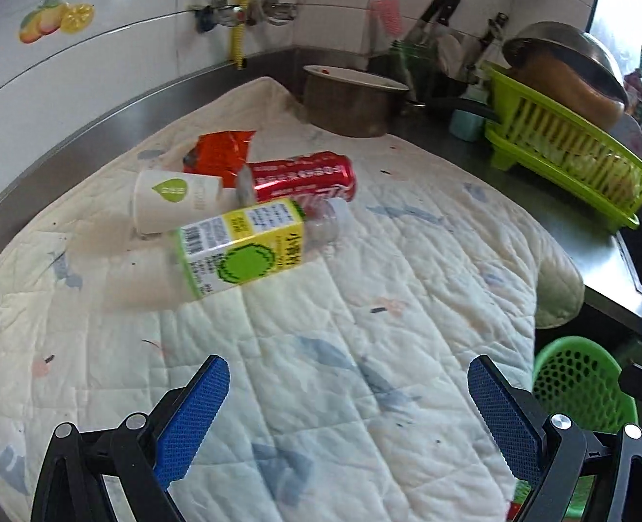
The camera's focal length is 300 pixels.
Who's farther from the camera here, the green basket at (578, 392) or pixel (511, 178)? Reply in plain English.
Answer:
Out of the green basket at (578, 392) and pixel (511, 178), the one further from the camera is pixel (511, 178).
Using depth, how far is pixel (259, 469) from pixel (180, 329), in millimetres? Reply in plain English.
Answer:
In the real scene, pixel (259, 469) and pixel (180, 329) are separated by 125 mm, point to point.
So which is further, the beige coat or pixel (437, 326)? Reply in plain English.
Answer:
This image doesn't seem to have a beige coat in it.
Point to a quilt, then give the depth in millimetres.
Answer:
(346, 349), 221 mm
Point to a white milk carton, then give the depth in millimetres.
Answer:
I can't find the white milk carton in this picture.
